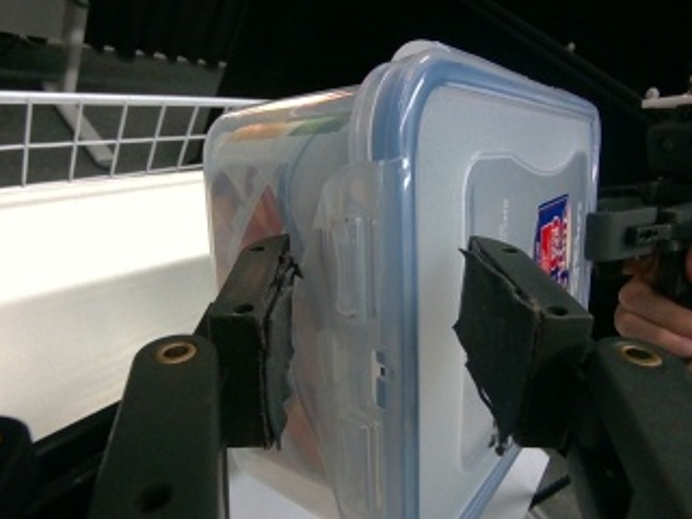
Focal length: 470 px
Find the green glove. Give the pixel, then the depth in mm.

not in this picture

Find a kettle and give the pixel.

not found

Find the container. Give the pixel, then the depth in mm.

<481, 217>, 156 mm

The surface at <597, 472> — depth (mm)? Roughly is fine. Digits only.

67

camera distance: the surface at <288, 135> less than the surface at <243, 176>?

yes

